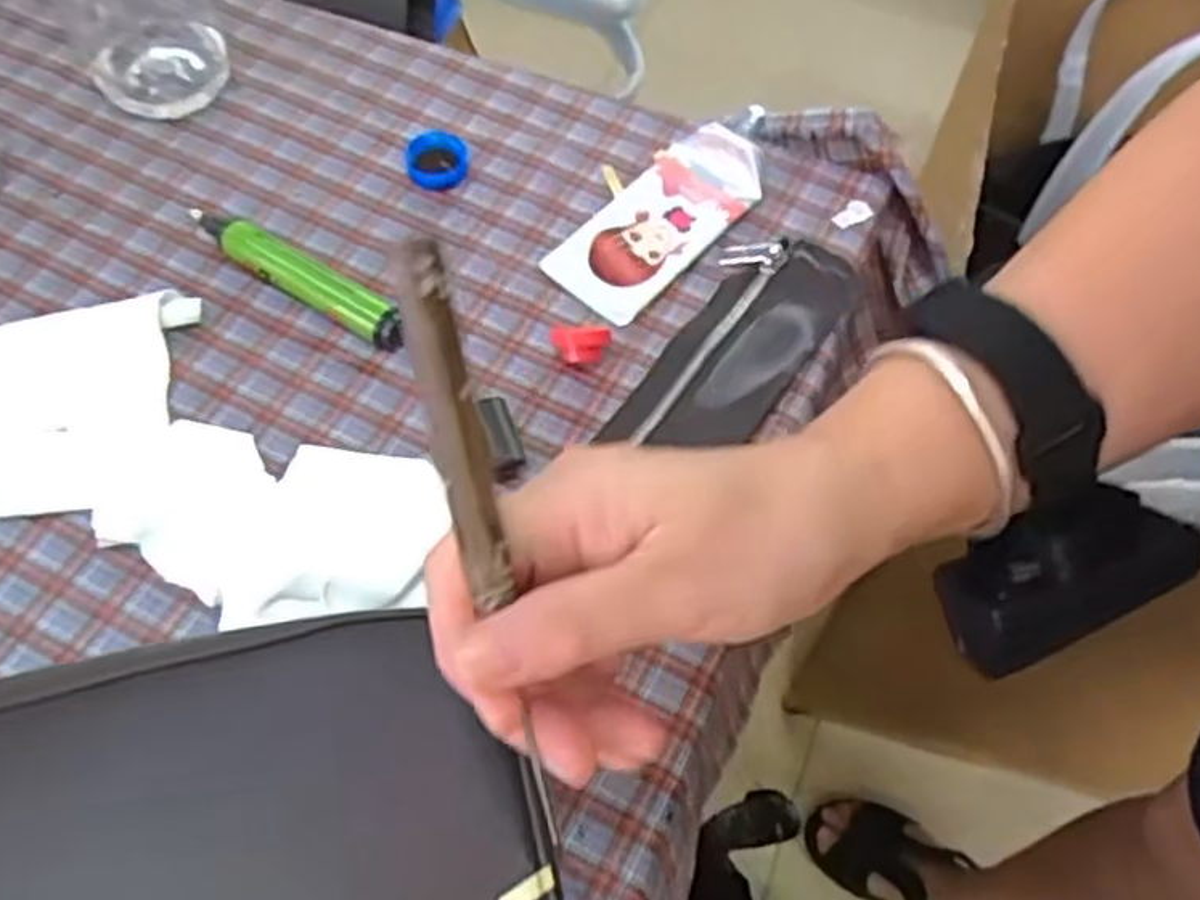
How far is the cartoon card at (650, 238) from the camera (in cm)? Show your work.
Opposite edges: (576, 301), (749, 139)
Physical span across the line of sight ≈ 11.2 cm
Span in the image = √((749 − 576)² + (301 − 139)²) = 237 px
Focal length ≈ 1030 px
Distance from the camera = focal length × physical span / span in the image = 1030 × 11.2 / 237 = 48.7 cm
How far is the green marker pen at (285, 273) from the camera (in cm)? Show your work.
Opposite edges: (194, 212), (401, 334)
Physical span across the line of sight ≈ 10.8 cm
Span in the image = √((401 − 194)² + (334 − 212)²) = 240 px
Distance from the camera = focal length × physical span / span in the image = 1030 × 10.8 / 240 = 46.4 cm
